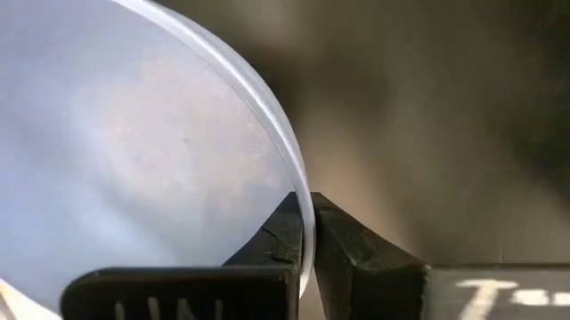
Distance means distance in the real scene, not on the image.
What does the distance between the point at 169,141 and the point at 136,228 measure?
53 millimetres

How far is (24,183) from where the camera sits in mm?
135

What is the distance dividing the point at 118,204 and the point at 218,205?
0.06 m

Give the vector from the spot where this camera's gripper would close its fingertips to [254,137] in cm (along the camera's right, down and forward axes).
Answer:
(-2.2, -2.7, 0.5)

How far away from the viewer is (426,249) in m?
0.25

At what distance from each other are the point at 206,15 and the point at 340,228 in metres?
0.20

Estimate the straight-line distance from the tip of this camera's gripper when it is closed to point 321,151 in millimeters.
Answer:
133

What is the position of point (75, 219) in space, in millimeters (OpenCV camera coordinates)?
(-104, 30, 144)

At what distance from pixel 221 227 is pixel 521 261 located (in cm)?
25.9

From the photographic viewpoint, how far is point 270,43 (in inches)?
8.56

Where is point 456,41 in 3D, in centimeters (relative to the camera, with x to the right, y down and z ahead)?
(12.0, -8.2, 19.9)

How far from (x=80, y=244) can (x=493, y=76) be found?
276mm

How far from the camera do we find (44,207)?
0.14m

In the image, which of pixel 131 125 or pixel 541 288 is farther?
pixel 131 125

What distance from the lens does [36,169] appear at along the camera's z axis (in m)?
0.14

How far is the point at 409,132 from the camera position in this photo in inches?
8.77

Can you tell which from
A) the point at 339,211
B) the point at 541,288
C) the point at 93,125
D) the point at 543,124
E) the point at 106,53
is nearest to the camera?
the point at 541,288

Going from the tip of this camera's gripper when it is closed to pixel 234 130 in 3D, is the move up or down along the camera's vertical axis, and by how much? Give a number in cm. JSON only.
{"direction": "up", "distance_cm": 3.0}

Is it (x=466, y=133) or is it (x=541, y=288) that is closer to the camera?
(x=541, y=288)

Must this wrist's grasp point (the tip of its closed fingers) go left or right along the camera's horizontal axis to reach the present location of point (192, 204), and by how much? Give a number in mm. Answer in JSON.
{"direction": "left", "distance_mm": 55}

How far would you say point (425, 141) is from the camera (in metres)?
0.22

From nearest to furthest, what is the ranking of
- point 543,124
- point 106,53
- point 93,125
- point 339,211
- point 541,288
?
1. point 541,288
2. point 339,211
3. point 106,53
4. point 93,125
5. point 543,124

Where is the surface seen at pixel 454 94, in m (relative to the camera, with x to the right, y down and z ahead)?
(0.125, -0.047, 0.210)

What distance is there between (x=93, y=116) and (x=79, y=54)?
0.093ft

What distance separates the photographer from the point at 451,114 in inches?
8.43

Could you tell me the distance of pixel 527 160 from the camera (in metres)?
0.22
